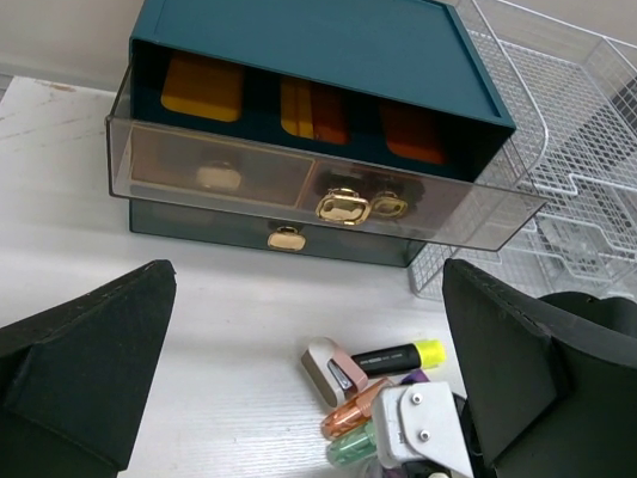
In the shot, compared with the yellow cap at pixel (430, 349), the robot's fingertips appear higher.
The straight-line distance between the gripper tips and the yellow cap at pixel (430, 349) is 38.9 cm.
